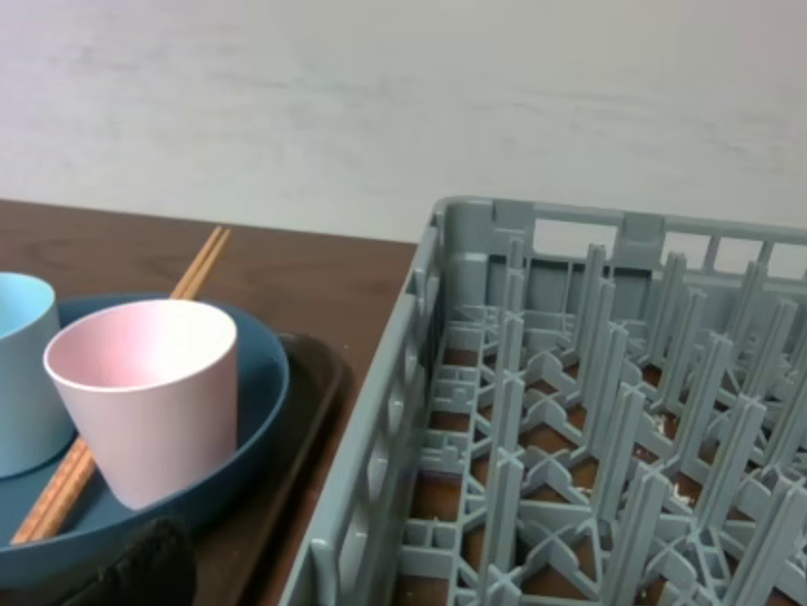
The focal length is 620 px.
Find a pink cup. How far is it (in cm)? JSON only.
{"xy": [142, 362], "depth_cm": 30.4}
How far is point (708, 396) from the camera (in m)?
0.334
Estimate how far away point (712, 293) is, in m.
0.427
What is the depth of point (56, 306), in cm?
29.4
